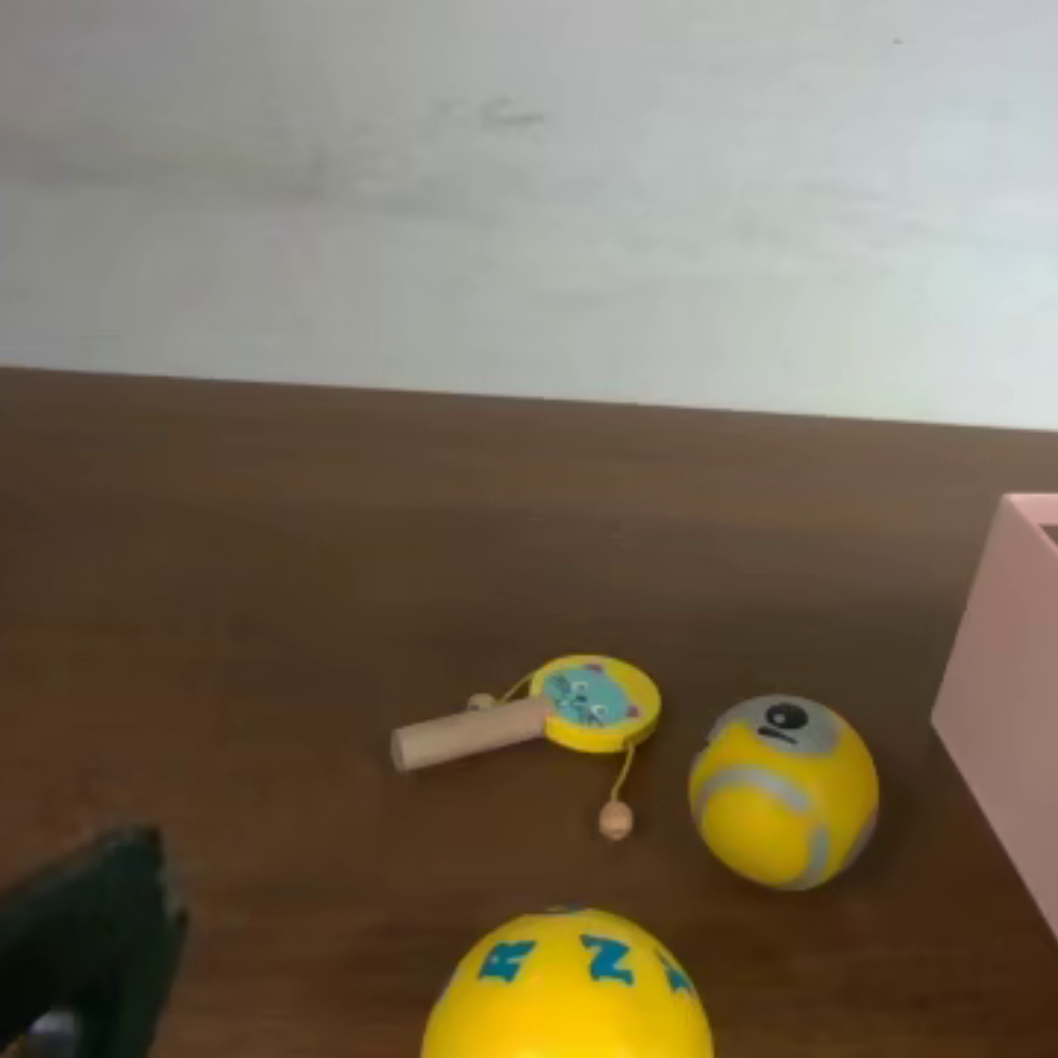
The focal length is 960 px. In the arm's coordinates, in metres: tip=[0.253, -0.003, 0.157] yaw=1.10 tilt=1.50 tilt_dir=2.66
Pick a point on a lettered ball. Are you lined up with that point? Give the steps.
Lettered ball: at (568, 994)
Going straight down, the gripper lands: below the image
Error right in the image ~ -0.004 m
Error up in the image ~ 0.056 m
Image right, in the arm's axes = (cos(yaw), sin(yaw)) = (cos(1.10), sin(1.10)) = (0.454, 0.891)
Image up, in the arm's axes = (-sin(yaw), cos(yaw)) = (-0.891, 0.454)
Move = error right * image right + error up * image up = -0.004 * (0.454, 0.891) + 0.056 * (-0.891, 0.454) = (-0.052, 0.022) m
Target = tip + move = (0.253, -0.003) + (-0.052, 0.022) = (0.201, 0.019) m
Length of the move = sqrt((-0.052)**2 + 0.022**2) = 0.056 m
Lined up (within 0.02 m)? 0.056 >= 0.02, so no
